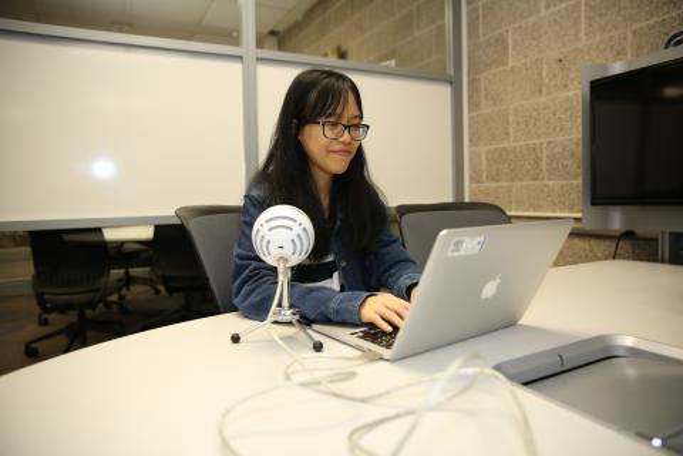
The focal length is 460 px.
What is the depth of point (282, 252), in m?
0.80
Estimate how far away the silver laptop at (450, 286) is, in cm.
69.2
